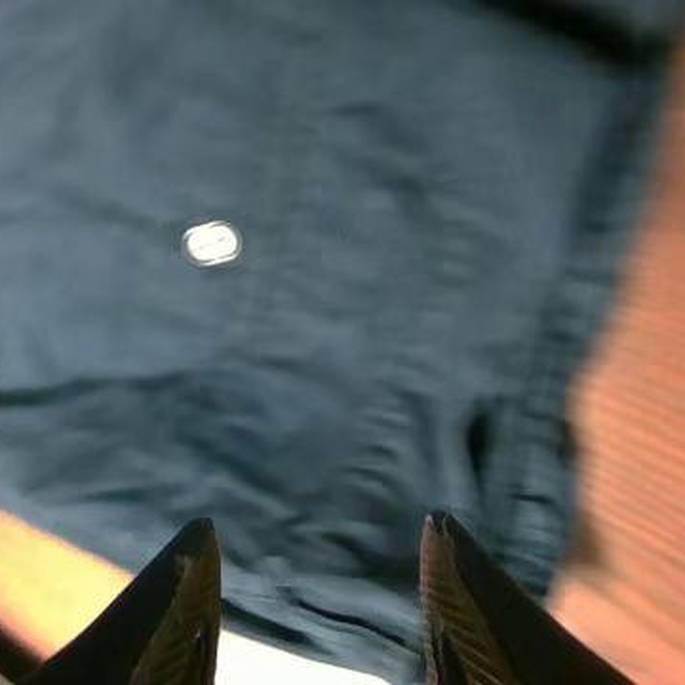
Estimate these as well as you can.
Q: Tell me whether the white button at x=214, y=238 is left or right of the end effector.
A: left
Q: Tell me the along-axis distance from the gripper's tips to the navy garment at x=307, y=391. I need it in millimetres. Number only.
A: 144
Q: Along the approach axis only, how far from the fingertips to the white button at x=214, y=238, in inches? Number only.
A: 6.7
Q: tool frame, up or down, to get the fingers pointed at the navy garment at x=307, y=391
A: down
